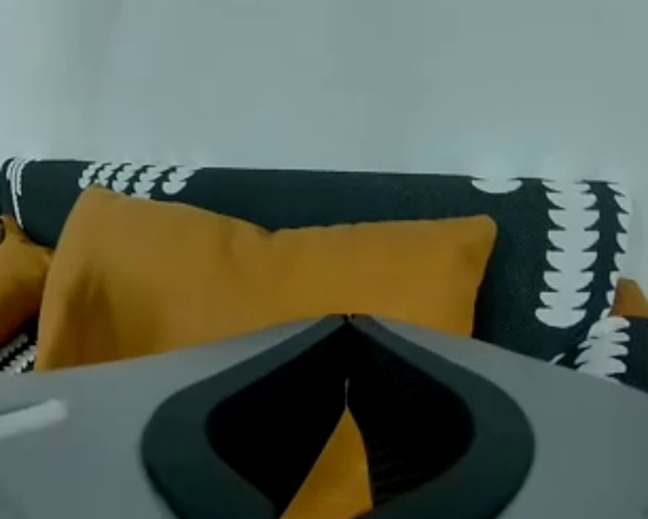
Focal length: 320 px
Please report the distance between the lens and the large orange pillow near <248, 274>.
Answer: Maybe 29.3 cm.
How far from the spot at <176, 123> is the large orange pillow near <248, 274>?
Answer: It comes to 28.8 cm.
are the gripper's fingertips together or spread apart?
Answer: together at the tips
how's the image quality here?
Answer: it's a bit dim and soft, with a cool bluish-green tint.
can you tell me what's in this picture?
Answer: a grey and black gripper is in front of a dark patterned couch with orange pillows on it, against a plain pale wall.
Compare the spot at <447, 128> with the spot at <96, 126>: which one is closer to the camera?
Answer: The spot at <447, 128> is nearer the lens.
